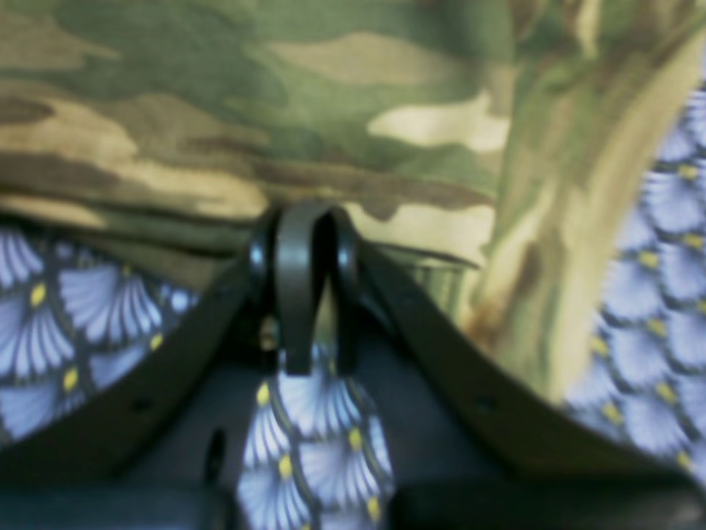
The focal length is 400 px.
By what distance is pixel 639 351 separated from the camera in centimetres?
18.1

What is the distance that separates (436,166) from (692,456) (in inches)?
7.06

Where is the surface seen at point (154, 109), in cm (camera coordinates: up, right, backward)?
(4.9, -6.2, -12.1)

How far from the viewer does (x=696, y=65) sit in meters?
0.177

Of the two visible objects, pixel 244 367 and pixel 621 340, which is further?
pixel 621 340

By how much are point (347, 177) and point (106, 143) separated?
75 millimetres

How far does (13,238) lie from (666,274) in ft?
0.799

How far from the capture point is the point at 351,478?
0.150 metres

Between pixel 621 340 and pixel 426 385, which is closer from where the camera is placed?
pixel 426 385

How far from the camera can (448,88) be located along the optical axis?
5.71 inches

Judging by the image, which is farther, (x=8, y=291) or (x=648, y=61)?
(x=648, y=61)

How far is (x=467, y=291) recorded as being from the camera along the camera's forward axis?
152 millimetres

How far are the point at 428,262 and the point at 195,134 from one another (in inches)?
3.44

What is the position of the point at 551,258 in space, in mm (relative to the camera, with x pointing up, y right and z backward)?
(2, 76, -163)

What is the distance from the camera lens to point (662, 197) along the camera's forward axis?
0.179 metres

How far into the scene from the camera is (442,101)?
14.4cm

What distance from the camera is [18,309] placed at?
0.114 m
